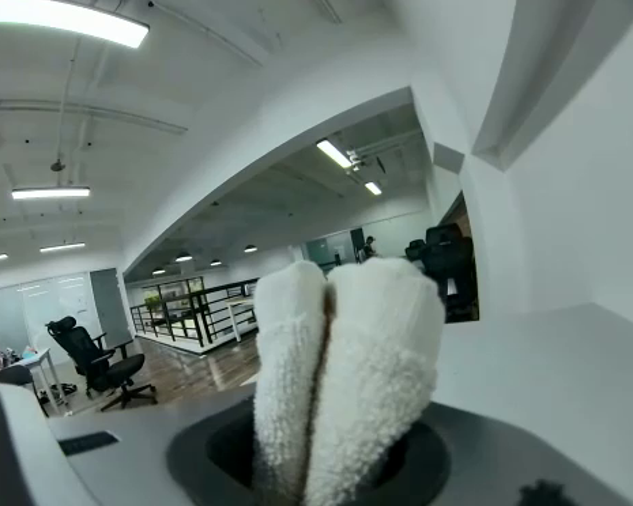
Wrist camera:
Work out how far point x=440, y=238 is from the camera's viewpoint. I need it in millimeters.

1709 mm

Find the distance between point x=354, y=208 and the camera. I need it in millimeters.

5166 mm

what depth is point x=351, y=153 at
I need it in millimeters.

3422 mm

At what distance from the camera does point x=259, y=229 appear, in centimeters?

513.4 cm

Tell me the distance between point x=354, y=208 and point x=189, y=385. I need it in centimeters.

488.4 cm

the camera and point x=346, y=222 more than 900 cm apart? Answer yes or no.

no

